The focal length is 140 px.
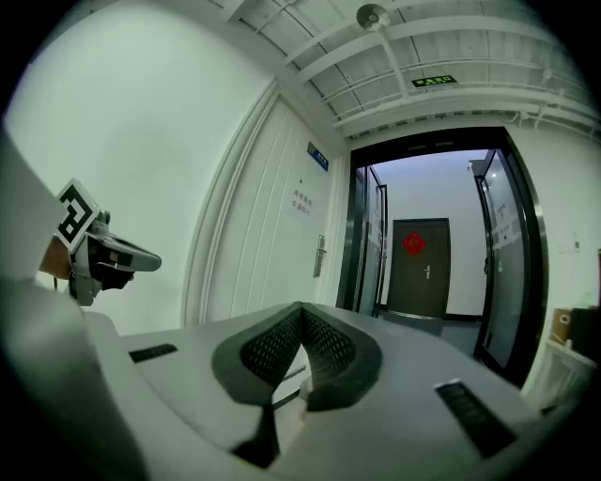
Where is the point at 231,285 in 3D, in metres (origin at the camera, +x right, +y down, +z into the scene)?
(-0.319, 0.218, 0.587)

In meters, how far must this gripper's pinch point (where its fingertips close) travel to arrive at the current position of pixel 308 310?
0.018

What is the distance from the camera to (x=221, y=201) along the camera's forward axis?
0.525m

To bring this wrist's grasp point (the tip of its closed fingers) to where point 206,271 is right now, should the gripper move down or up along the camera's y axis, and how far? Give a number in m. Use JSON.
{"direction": "down", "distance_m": 0.082}

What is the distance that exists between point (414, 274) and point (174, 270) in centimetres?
383.0

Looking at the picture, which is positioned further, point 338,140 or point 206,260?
point 338,140

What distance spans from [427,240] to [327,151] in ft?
10.303

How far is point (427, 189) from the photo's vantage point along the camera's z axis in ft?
9.240

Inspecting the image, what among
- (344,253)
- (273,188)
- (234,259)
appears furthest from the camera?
(344,253)

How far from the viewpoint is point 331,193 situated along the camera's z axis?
1.250m

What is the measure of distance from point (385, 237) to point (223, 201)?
1992 millimetres

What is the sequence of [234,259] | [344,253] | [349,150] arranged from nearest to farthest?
1. [234,259]
2. [344,253]
3. [349,150]

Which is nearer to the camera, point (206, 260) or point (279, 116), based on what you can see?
point (206, 260)

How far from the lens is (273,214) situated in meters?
0.775

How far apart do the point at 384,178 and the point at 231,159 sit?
4.408 meters

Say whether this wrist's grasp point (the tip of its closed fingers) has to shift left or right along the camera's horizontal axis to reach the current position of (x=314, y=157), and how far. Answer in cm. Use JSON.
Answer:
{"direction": "right", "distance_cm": 10.7}

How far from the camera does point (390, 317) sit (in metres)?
2.672

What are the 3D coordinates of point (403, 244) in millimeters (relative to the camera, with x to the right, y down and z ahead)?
(2451, 185, 3003)

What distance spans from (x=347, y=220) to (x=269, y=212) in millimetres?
899

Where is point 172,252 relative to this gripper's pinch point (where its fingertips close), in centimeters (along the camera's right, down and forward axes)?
(-44.4, 0.0, 28.5)

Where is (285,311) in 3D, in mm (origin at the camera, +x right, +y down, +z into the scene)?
(-11, 51, 91)

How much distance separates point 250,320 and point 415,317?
3804 mm

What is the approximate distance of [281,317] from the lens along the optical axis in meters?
0.083

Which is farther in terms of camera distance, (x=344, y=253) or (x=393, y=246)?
(x=393, y=246)

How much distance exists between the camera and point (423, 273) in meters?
2.543

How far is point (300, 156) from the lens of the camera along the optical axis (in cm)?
93.6

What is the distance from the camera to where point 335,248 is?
117.9 cm
